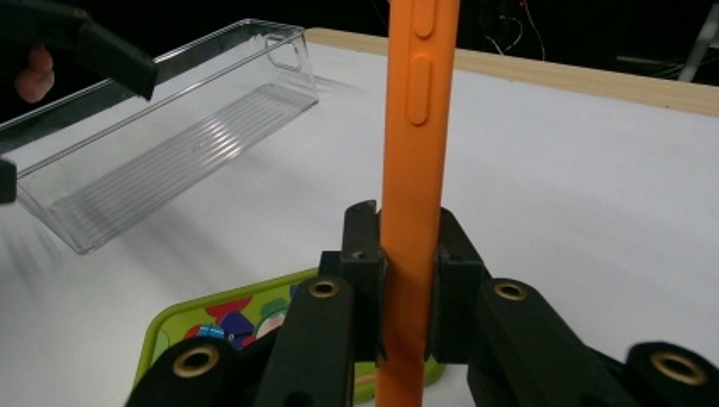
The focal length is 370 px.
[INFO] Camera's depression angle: 43°
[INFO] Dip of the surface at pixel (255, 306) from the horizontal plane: 1°
